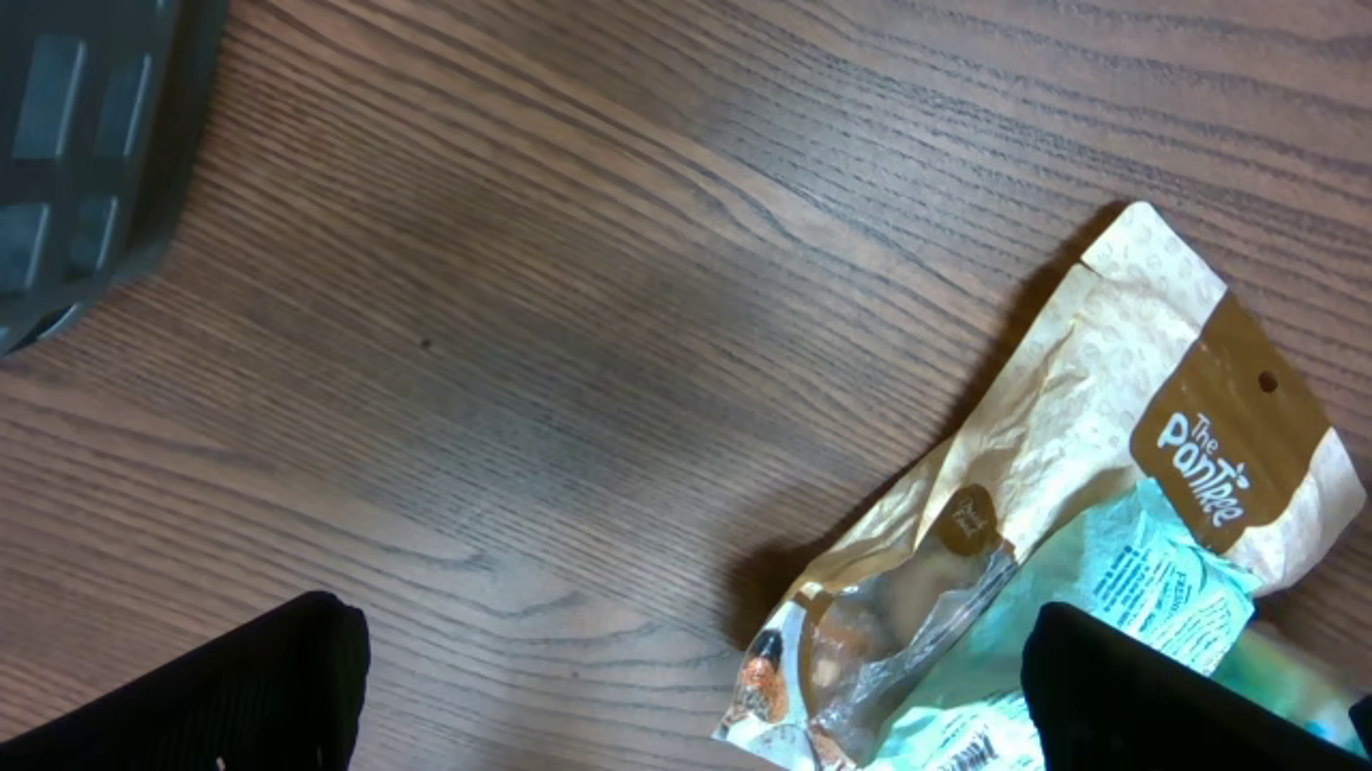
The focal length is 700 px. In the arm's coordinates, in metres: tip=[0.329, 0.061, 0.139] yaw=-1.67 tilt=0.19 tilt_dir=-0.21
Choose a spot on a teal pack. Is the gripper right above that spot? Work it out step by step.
Teal pack: pixel (1122, 566)
Where the gripper would land: (676, 374)
Offset right in the picture ≈ 0.128 m
Offset up in the picture ≈ -0.044 m
Picture right, in the arm's axes = (cos(yaw), sin(yaw)) = (cos(-1.67), sin(-1.67)) = (-0.099, -0.995)
Picture up, in the arm's axes = (-sin(yaw), cos(yaw)) = (0.995, -0.099)
Move = offset right · picture right + offset up · picture up = 0.128 · (-0.099, -0.995) + (-0.044) · (0.995, -0.099) = (-0.056, -0.123) m
Target = tip + move = (0.329, 0.061) + (-0.056, -0.123) = (0.273, -0.062) m
Length of the move = √((-0.056)² + (-0.123)²) = 0.135 m
Lined up (within 0.02 m)? 0.135 ≥ 0.02, so no
